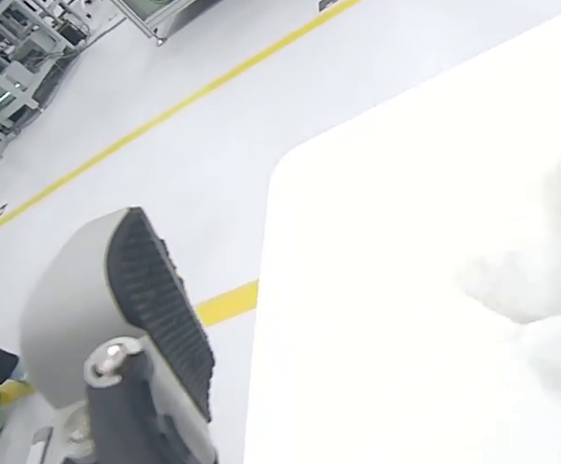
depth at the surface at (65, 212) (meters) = 2.83
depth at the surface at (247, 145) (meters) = 2.00
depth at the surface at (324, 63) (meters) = 1.98
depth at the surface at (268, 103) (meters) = 2.09
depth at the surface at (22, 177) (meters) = 3.72
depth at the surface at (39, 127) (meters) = 4.28
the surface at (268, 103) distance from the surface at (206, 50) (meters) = 1.07
